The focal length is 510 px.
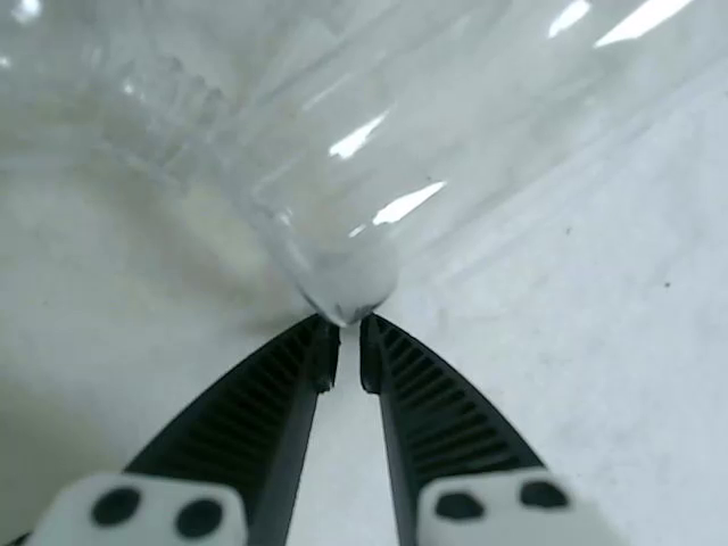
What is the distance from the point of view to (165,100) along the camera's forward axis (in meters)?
0.112

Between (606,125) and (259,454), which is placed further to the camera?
(606,125)

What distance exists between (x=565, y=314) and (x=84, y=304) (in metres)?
0.120

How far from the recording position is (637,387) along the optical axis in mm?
146

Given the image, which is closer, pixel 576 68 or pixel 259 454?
pixel 259 454

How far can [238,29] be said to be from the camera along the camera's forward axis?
4.31 inches

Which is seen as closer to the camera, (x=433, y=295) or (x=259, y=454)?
(x=259, y=454)

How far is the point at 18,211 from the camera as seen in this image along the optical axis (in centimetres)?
11.3

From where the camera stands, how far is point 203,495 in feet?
0.241

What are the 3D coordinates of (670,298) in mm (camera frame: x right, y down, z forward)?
(81, 7, 140)

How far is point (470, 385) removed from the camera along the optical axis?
0.350 ft

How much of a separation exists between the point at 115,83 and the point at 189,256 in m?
0.040

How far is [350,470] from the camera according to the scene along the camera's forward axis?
0.143 metres

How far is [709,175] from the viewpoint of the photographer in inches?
5.21

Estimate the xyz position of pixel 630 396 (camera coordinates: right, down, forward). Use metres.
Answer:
(0.073, 0.035, 0.146)

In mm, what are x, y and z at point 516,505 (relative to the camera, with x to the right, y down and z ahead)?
(21, 33, 74)

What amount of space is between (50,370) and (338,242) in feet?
0.248

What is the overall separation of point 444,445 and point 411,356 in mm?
29

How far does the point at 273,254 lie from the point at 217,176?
22 mm

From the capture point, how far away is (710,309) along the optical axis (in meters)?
0.142
